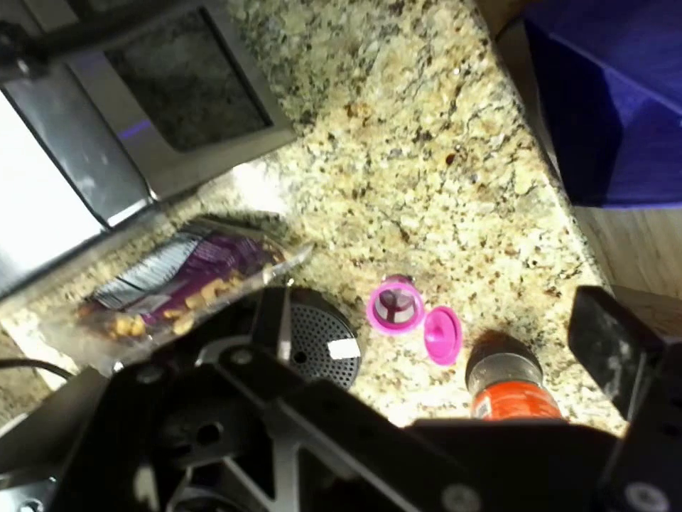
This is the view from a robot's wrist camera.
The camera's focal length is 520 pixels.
<question>Estimate depth: the point at [556, 316]. In cm, please.</question>
<answer>50.2 centimetres</answer>
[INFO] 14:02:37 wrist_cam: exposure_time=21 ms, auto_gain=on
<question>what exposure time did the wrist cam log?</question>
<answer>21 ms</answer>
<question>Let me check the distance from the point at [673, 144] to the spot at [396, 306]. In cm, please.</question>
<answer>27.1 centimetres</answer>
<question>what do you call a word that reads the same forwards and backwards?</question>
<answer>a palindrome</answer>
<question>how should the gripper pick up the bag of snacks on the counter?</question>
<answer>Pinch a loose fold of the plastic gently so the contents don't get crushed or spilled.</answer>
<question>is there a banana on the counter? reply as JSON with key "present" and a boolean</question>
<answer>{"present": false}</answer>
<question>Which one is closer to the lens, the point at [361, 271] or the bottle at [513, 400], in this image?</question>
<answer>The bottle at [513, 400]</answer>
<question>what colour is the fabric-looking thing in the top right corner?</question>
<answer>It's dark blue.</answer>
